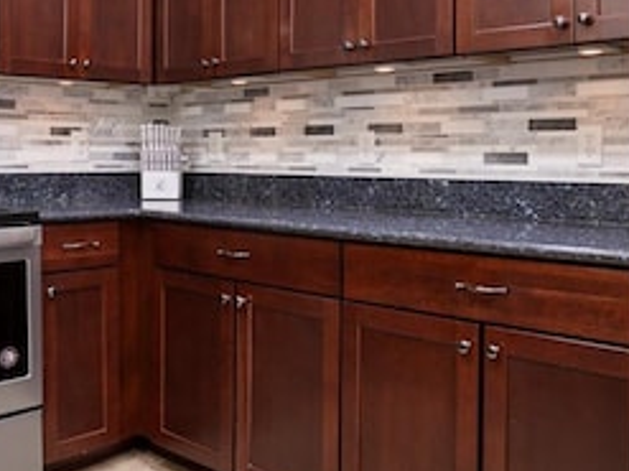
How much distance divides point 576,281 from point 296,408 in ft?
3.24

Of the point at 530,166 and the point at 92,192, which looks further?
the point at 92,192

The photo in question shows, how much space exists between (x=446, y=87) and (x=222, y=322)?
107 centimetres

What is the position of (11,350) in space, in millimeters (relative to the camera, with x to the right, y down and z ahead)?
(-977, 363, 2665)

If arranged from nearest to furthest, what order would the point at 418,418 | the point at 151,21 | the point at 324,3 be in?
the point at 418,418 → the point at 324,3 → the point at 151,21

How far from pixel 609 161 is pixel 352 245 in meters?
0.78

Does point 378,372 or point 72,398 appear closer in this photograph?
point 378,372

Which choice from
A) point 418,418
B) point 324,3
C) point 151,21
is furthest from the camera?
point 151,21

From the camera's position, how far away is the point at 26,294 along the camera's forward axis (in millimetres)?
2663

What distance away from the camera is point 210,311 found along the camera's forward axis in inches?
110

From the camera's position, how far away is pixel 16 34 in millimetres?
2856

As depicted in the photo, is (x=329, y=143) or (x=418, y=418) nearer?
(x=418, y=418)

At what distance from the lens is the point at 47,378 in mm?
2802

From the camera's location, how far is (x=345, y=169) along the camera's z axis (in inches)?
122

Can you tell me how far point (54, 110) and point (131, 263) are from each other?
2.67ft

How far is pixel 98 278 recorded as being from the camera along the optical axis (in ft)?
9.52

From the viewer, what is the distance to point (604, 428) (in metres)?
1.92

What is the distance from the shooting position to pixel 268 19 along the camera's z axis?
284 centimetres

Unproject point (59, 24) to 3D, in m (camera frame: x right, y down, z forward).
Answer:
(-0.95, -0.79, 2.98)

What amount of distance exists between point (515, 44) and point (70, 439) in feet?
6.34

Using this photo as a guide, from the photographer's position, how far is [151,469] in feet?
9.90

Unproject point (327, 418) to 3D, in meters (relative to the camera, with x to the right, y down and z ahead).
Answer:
(0.03, 0.51, 2.46)

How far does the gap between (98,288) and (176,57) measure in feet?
3.15
